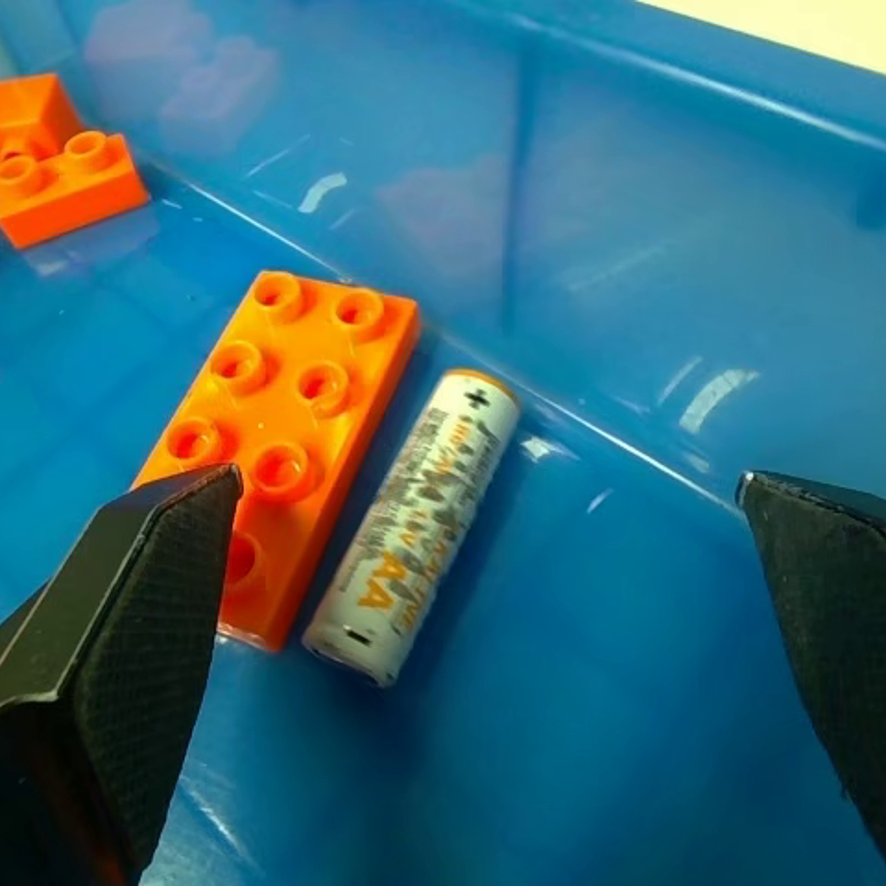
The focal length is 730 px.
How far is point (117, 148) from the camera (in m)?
0.16
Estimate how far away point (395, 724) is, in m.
0.10
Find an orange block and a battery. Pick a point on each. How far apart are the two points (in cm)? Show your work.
Orange block: pixel (287, 401), depth: about 12.0 cm
Battery: pixel (377, 600), depth: about 9.8 cm
Difference in the image plane: about 3.2 cm
Depth difference = 12.0 - 9.8 = 2.2 cm
Total distance = sqrt(difference in the image plane^2 + depth difference^2) = sqrt(3.2^2 + 2.2^2) = 3.9 cm
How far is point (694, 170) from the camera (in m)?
0.08
